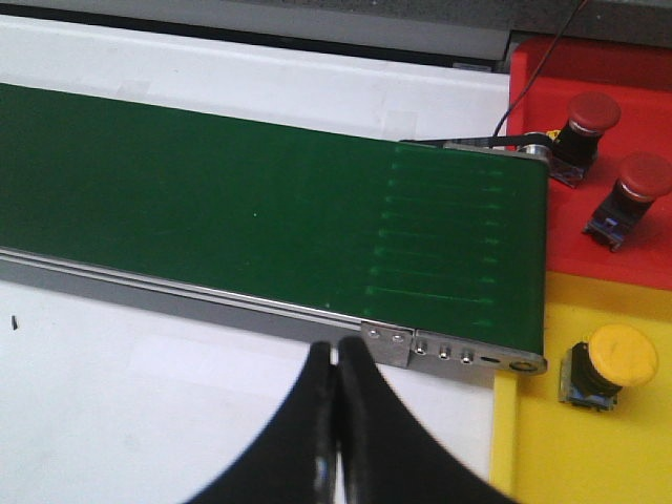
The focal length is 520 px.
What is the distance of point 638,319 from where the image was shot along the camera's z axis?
38.9 centimetres

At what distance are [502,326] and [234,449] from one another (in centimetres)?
19.7

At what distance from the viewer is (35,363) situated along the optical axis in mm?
394

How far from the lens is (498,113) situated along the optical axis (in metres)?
0.501

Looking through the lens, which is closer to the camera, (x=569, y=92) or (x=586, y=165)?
(x=586, y=165)

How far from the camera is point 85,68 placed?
558mm

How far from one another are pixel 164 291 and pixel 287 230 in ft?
0.305

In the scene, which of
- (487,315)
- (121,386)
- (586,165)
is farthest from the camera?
(586,165)

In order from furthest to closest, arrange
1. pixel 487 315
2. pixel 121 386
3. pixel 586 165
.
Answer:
pixel 586 165
pixel 121 386
pixel 487 315

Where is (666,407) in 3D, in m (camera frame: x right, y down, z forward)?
(0.228, 0.115, 0.356)

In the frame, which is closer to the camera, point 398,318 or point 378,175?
point 398,318

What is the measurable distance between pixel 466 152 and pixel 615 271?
137 millimetres

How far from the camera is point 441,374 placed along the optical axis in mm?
375

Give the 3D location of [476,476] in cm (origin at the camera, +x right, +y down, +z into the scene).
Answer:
(1.8, 3.0, 6.6)

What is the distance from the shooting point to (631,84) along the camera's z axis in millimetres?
503

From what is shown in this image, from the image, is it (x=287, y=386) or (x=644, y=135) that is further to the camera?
(x=644, y=135)

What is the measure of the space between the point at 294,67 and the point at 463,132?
190 millimetres

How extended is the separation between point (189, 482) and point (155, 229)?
172 millimetres

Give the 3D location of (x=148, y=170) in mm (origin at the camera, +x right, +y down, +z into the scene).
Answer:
(-140, -53, 394)

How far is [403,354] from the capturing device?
0.348m

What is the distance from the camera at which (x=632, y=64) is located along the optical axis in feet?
1.596

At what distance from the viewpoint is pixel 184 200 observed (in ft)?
1.244

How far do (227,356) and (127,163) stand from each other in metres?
0.166
